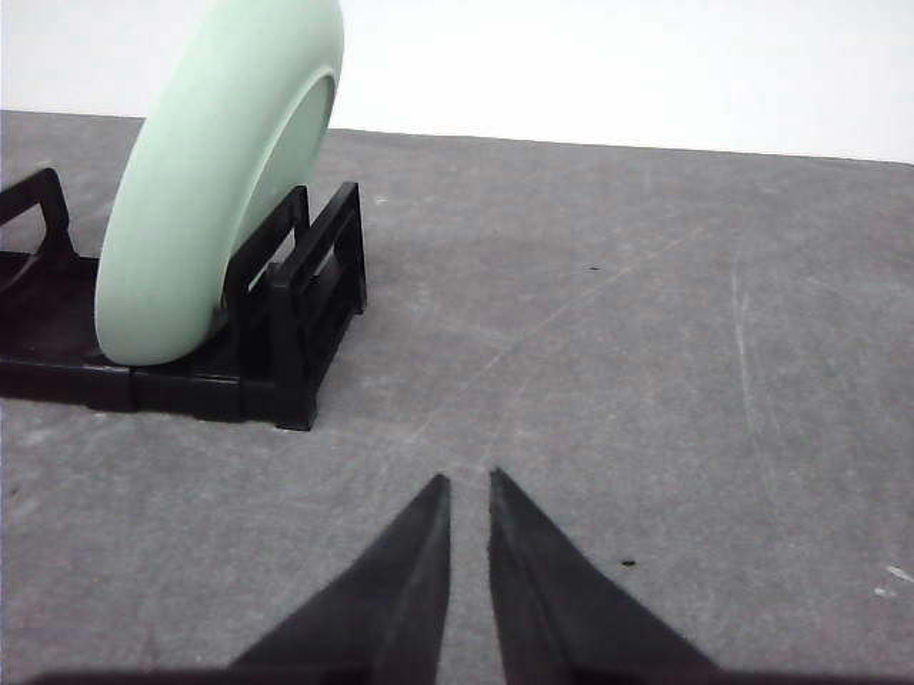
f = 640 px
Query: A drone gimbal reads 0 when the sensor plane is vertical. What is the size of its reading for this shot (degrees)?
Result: 34 deg
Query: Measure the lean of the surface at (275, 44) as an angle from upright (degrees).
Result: 10 deg
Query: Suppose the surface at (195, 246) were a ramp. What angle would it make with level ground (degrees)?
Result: 74 deg
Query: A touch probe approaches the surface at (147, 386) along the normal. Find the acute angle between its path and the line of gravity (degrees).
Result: 89 deg
